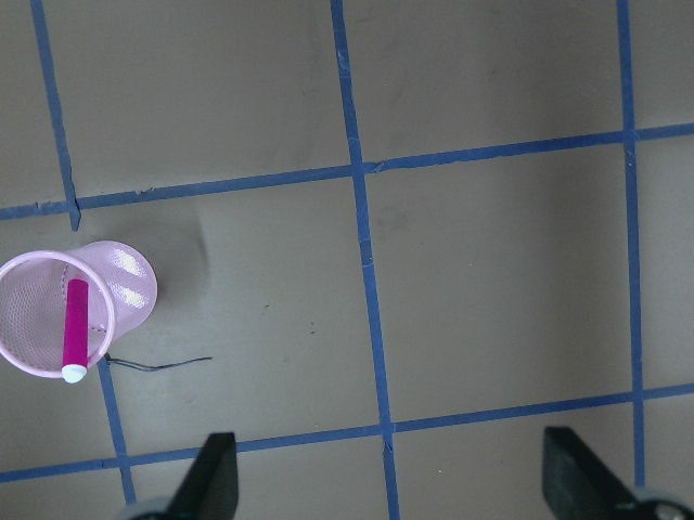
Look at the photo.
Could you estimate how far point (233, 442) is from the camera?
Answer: around 14.5cm
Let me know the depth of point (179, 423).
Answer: around 46.6cm
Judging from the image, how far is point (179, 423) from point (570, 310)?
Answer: around 37.4cm
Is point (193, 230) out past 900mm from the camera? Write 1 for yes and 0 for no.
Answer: 0
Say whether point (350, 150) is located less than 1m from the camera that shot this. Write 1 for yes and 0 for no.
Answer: 1
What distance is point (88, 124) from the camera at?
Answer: around 42.4cm
